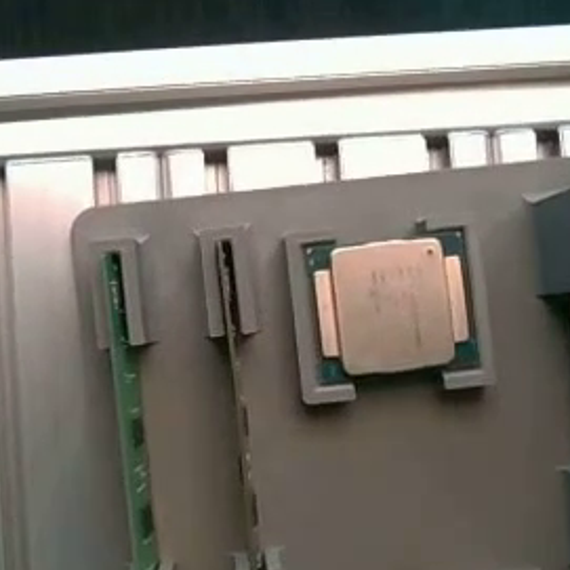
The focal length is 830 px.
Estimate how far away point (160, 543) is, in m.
0.284
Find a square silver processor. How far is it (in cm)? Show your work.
Location: (394, 303)
Edge pixels: (385, 243), (400, 370)
Span in the image = sqrt((400 - 385)**2 + (370 - 243)**2) = 128 px
Actual span ~ 4.2 cm
Depth = focal length * actual span / span in the image = 830 * 4.2 / 128 = 27.2 cm
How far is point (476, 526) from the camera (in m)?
0.285
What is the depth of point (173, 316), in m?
0.288
